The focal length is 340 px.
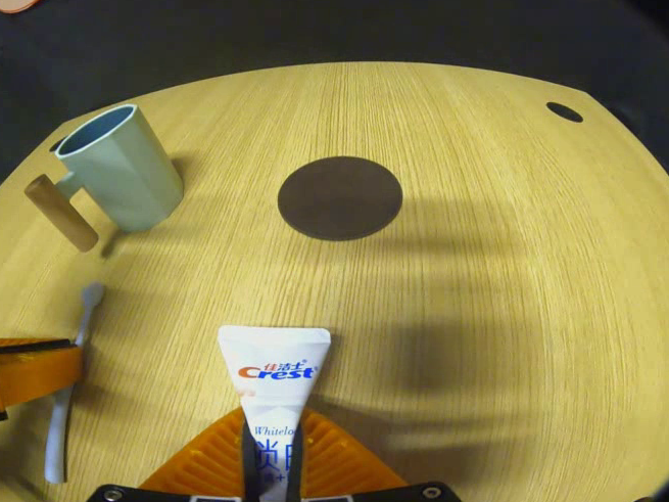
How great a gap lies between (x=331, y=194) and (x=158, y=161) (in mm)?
138

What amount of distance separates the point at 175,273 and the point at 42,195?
0.118m

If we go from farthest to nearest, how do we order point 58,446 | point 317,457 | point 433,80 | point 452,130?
point 433,80 → point 452,130 → point 58,446 → point 317,457

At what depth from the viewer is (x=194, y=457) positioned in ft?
0.283

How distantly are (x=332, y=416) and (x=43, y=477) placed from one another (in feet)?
0.760

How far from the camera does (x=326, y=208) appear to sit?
0.237 m

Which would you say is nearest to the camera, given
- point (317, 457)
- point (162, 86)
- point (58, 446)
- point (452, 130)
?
point (317, 457)

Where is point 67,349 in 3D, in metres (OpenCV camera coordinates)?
(-0.176, 0.074, 0.155)

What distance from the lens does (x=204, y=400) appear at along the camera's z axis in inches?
6.13

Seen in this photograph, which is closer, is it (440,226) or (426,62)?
(440,226)

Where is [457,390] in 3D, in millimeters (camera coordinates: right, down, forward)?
(70, 82, 154)

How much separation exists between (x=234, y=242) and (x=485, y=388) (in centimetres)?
19.6

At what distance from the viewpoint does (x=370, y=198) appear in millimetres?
240

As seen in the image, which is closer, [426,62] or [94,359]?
[94,359]

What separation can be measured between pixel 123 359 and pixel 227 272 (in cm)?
10.0

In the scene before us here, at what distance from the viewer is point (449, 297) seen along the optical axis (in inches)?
7.39

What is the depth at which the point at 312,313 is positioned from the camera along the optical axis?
0.187 metres

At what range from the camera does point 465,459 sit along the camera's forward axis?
0.130m

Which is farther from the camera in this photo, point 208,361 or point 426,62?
point 426,62

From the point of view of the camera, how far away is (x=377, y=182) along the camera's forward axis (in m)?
0.250

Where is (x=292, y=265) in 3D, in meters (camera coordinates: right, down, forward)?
(-0.027, 0.010, 0.209)

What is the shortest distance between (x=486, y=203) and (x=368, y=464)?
0.699 feet

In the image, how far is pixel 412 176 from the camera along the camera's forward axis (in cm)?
25.2
